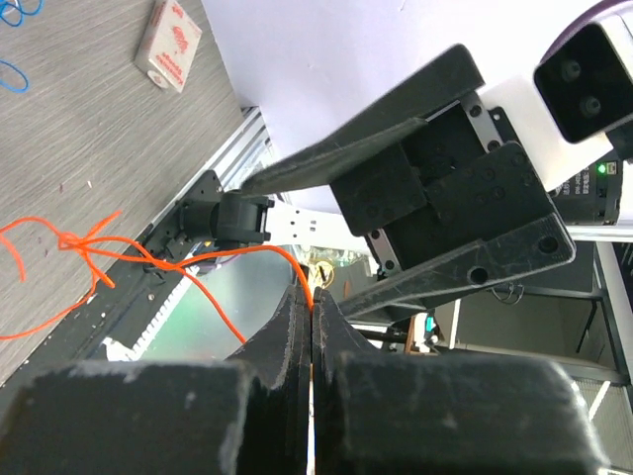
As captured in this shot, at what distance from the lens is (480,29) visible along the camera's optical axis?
1.903ft

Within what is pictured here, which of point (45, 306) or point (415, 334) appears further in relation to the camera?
point (415, 334)

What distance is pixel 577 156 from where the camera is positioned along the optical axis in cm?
18.8

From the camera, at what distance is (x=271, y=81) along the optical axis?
74.6 centimetres

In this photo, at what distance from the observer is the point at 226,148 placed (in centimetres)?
70.3

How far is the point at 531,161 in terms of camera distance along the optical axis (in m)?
0.194

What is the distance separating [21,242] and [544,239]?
45.7 centimetres

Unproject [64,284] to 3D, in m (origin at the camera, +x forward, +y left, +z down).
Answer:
(0.434, 0.286, 0.051)

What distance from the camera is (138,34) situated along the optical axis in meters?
0.513

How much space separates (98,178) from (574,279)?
948 mm

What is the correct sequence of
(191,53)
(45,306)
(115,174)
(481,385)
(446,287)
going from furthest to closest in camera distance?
(191,53)
(115,174)
(45,306)
(446,287)
(481,385)

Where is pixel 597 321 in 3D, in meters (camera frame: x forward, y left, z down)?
(4.300, -3.140, 0.913)

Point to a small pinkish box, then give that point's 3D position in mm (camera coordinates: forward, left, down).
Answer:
[168, 45], at (526, 204, -266)

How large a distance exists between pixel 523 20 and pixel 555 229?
21.06 inches

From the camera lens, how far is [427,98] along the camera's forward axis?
0.594ft

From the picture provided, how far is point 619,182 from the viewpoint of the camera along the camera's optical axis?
0.219 metres

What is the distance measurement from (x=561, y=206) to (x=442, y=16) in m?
0.475

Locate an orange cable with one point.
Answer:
[89, 242]

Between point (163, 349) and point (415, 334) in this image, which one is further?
point (415, 334)
